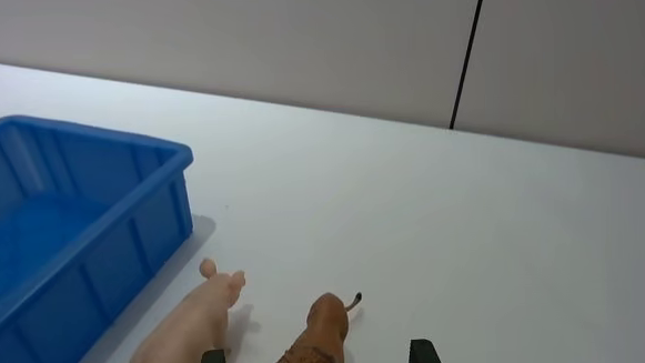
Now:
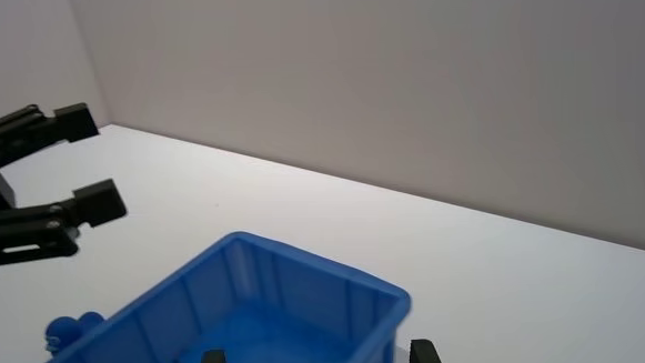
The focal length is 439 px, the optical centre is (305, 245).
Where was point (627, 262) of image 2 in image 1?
[402, 131]
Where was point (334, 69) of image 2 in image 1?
out of view
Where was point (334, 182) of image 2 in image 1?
[144, 89]
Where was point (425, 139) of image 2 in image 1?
[225, 33]
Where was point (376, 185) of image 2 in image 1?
[188, 90]
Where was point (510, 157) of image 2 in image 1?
[302, 45]
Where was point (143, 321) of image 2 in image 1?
out of view
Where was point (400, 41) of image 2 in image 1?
out of view
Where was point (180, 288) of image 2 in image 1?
out of view
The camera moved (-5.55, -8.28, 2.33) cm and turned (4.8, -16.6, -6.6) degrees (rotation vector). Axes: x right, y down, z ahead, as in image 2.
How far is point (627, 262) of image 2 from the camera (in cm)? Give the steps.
Match in image 1: (402, 131)
Lens distortion: small
Corrected for the turn = (402, 131) rotated by (-4.8, 16.6, 6.6) degrees = (558, 179)
Disparity in y = 179 - 262 = -83 px
Pixels from centre = 179 - 245 = -66 px
Depth = (focal length * move down - pixels from centre * move ahead) / disparity = (439 * (-8.28) - (-66) * 2.33) / (-83) = (-3634.92 - (-153.78)) / (-83) = -3481.14 / (-83) = 41.9 cm
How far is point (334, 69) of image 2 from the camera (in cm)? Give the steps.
Match in image 1: out of view, so can't triangulate
Depth by eye ~ 53.5 cm
